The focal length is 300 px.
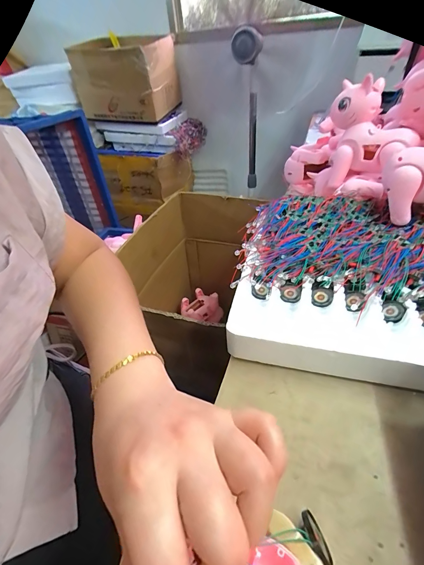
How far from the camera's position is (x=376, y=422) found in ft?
0.799

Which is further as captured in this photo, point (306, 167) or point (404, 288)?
point (306, 167)

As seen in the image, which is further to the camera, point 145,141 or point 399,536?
point 145,141

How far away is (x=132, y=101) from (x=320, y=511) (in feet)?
4.611

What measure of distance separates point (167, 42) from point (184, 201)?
0.911 meters

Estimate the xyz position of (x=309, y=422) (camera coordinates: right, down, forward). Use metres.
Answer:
(0.080, 0.116, 0.246)

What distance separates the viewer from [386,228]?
1.199 feet

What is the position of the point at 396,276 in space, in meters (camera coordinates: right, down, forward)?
(0.194, -0.007, 0.313)

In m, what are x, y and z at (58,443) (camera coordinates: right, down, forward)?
(-0.128, 0.134, 0.247)

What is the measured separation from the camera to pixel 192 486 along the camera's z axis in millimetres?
120

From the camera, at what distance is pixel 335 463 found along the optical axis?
22.4 centimetres

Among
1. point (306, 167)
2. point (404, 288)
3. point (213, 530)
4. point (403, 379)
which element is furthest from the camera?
point (306, 167)

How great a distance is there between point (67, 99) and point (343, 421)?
5.378 feet

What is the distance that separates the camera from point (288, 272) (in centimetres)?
33.5

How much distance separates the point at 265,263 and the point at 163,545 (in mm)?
270

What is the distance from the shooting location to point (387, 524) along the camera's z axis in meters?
0.194

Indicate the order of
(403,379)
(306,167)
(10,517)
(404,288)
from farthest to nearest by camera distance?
(306,167) > (404,288) > (403,379) > (10,517)

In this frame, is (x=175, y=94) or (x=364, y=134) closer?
(x=364, y=134)

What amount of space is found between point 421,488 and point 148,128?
4.800 feet

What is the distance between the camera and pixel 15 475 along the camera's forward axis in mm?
188

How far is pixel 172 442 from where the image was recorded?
13.2 centimetres

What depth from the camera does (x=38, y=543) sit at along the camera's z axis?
0.202 metres

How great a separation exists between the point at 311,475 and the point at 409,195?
0.315 metres
